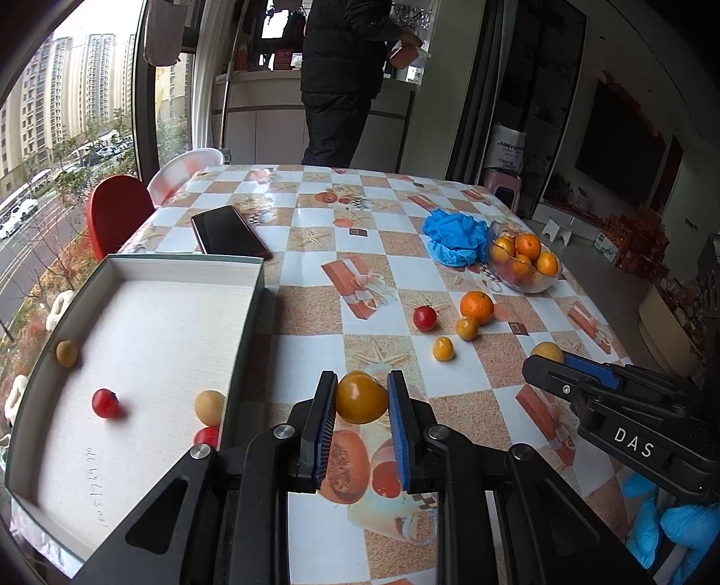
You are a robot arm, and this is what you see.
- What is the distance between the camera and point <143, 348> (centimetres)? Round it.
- Point <143, 348> has a depth from the camera of 19 cm.
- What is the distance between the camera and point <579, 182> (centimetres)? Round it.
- Point <579, 182> has a depth from the camera of 196 cm.
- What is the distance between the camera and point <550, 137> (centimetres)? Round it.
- Point <550, 137> has a depth from the camera of 154 cm.
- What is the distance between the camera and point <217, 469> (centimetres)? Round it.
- Point <217, 469> has a depth from the camera of 6 cm.
